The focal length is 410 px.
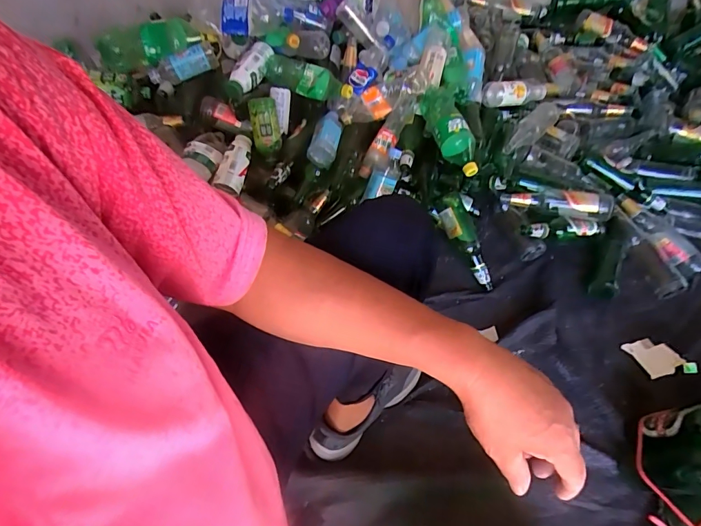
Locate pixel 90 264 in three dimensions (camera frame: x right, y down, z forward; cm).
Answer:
(-13.3, 0.1, 21.0)

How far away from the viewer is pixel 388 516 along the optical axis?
72.2 cm

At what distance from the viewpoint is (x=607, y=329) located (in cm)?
94.9

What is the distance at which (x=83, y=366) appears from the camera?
0.639 feet

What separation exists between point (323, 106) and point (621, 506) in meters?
1.034

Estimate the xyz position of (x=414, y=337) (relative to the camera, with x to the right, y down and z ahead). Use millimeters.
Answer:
(55, 64, 354)

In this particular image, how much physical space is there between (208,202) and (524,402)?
31.2 centimetres

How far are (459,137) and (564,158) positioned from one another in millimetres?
416

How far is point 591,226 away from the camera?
1.039 meters

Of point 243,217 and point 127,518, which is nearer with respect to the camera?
point 127,518

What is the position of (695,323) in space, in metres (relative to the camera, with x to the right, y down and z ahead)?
(0.796, 0.139, 0.948)

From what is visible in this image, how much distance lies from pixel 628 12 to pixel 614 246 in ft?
3.122

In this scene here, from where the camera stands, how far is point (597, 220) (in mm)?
1025

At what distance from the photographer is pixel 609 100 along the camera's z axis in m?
1.272

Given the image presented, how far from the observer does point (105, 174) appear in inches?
10.05

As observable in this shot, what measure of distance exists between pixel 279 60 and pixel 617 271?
3.196ft

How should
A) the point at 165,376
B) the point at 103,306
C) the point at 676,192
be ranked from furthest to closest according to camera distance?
the point at 676,192 > the point at 165,376 > the point at 103,306

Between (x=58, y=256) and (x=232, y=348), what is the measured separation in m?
0.254

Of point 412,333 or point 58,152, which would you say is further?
point 412,333

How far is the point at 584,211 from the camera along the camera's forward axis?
40.31 inches

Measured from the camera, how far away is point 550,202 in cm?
104.6

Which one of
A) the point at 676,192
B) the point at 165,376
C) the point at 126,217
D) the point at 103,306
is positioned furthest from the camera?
the point at 676,192

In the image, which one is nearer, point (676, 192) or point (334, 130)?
point (334, 130)
